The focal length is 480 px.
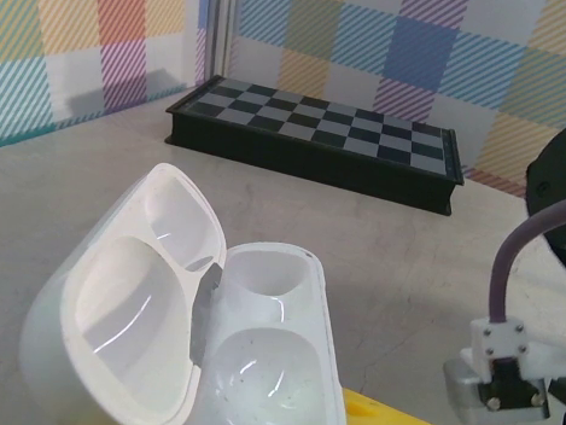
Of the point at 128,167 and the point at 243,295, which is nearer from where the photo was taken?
the point at 243,295

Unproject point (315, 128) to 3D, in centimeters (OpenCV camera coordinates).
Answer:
(4.0, -10.5, 60.7)

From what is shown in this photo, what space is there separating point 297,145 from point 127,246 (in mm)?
507

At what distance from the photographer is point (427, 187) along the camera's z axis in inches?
21.63

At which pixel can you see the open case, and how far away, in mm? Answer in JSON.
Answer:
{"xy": [261, 389], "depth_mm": 63}

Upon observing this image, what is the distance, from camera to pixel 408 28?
2.308ft

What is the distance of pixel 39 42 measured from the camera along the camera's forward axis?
557mm

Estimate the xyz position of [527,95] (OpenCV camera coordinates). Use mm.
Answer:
(328, -155, 660)

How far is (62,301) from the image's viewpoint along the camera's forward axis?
0.047m

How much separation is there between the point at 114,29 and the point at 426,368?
584 millimetres

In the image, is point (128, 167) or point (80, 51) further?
point (80, 51)

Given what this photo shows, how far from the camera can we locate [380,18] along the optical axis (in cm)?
71.7

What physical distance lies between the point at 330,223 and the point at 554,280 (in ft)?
0.746

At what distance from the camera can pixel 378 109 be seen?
769 mm

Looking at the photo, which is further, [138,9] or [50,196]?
[138,9]

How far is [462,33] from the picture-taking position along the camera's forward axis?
2.206 ft

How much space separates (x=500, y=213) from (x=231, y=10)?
21.26 inches

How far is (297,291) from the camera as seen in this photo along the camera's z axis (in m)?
0.089
